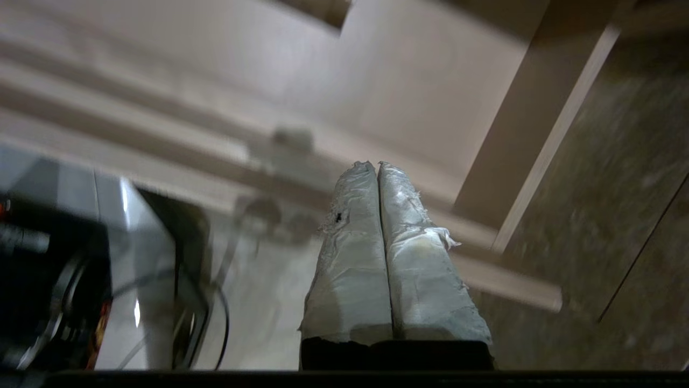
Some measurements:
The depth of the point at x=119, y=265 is 0.482 metres.
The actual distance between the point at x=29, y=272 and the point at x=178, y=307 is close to 0.195 metres.
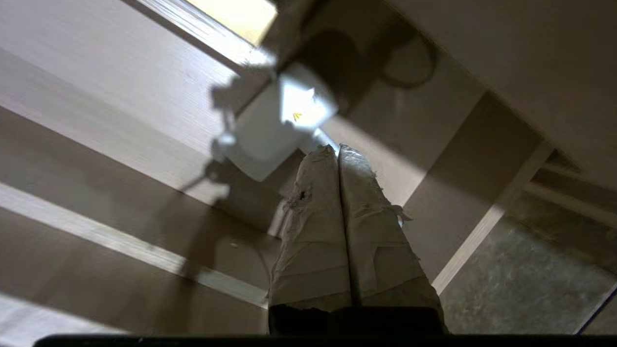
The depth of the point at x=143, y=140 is 0.311 metres.
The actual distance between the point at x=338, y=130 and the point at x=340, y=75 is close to 0.057 metres.
